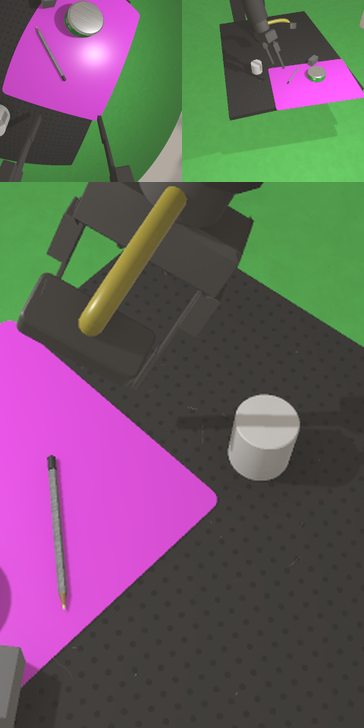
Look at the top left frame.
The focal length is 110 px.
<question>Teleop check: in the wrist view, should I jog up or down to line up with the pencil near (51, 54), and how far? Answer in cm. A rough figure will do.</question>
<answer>7 cm up.</answer>
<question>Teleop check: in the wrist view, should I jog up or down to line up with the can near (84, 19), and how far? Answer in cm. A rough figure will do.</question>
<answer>15 cm up.</answer>
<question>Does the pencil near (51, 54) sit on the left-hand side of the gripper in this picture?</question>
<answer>Yes.</answer>
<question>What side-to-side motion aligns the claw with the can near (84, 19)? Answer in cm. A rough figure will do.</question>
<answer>3 cm to the right.</answer>
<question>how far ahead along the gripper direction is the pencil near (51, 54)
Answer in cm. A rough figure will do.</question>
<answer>11 cm.</answer>
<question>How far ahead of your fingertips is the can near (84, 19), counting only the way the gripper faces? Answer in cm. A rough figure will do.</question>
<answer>12 cm.</answer>
